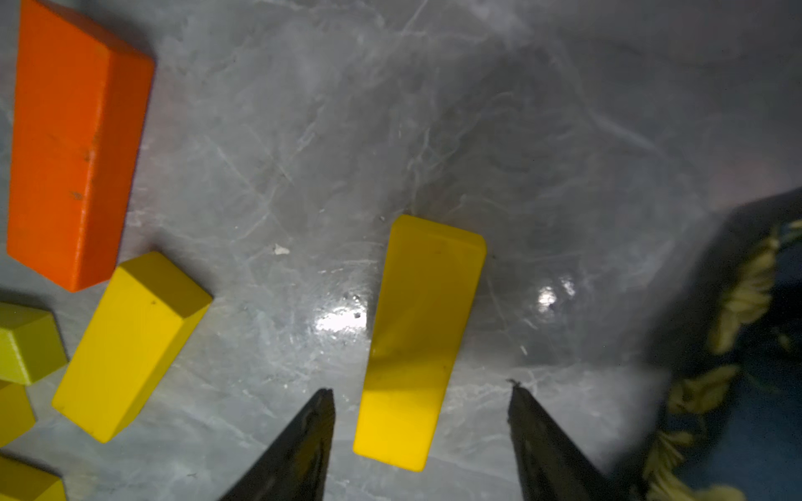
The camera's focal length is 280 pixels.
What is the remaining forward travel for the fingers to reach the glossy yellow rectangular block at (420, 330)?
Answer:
Something like 0.9 cm.
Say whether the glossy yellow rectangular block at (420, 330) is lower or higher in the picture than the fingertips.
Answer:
The glossy yellow rectangular block at (420, 330) is higher in the picture.
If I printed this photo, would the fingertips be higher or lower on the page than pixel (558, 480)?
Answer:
The fingertips are higher in the photo.
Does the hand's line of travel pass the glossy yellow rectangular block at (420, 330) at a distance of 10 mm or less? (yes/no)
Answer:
No.
